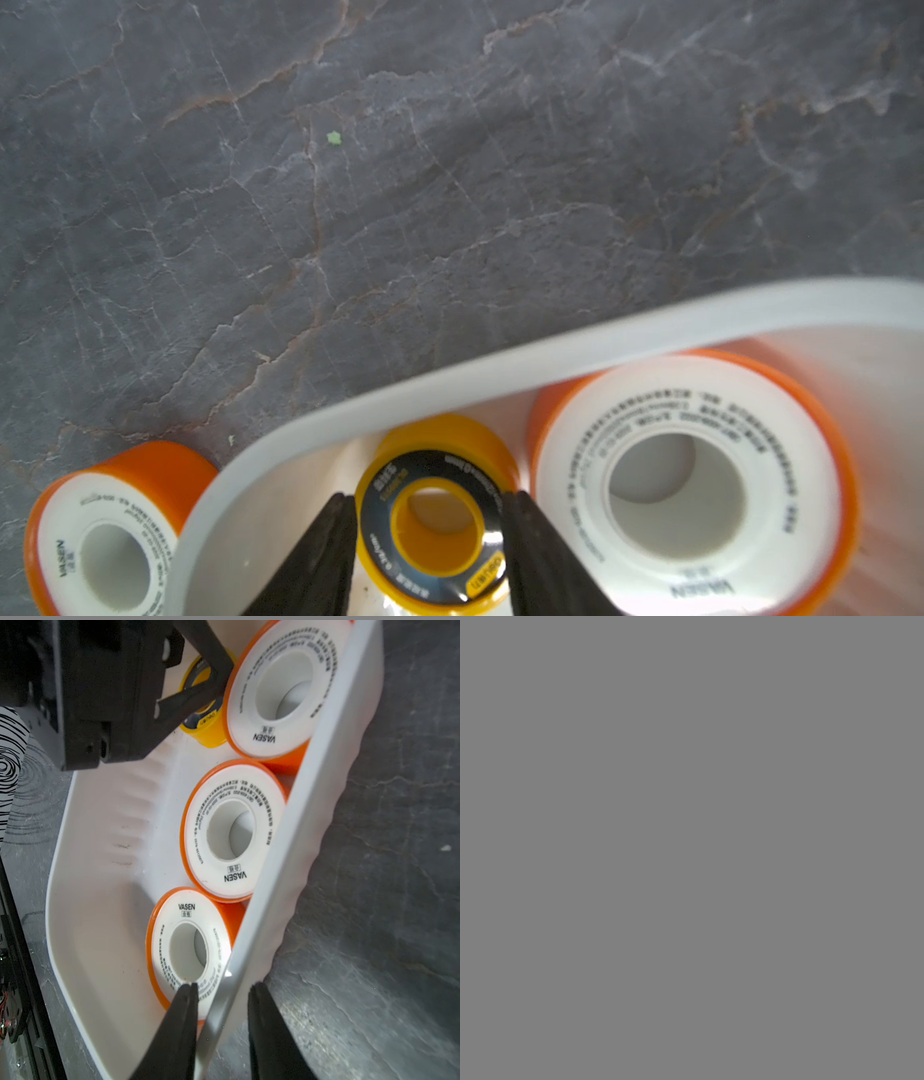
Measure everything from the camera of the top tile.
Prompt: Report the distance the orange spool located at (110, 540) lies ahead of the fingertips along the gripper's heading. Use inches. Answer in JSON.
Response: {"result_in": 0.8}

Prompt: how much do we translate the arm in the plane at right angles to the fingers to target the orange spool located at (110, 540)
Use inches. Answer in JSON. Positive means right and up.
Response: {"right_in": -5.0, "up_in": -1.9}

